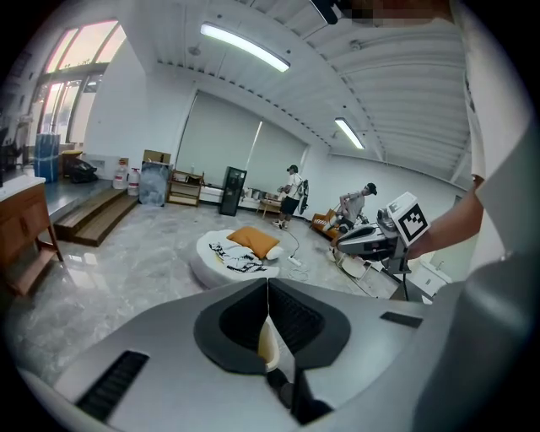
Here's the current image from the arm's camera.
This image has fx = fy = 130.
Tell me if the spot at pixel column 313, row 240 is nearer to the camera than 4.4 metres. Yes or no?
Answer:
yes
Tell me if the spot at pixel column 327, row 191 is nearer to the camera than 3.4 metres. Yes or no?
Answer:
no
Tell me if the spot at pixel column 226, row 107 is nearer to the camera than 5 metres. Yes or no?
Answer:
yes
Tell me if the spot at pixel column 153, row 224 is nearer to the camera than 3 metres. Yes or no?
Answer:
yes
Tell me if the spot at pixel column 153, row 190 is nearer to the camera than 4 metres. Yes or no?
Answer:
yes
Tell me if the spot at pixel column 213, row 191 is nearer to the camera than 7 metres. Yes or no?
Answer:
yes
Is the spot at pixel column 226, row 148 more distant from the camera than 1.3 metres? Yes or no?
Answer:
yes
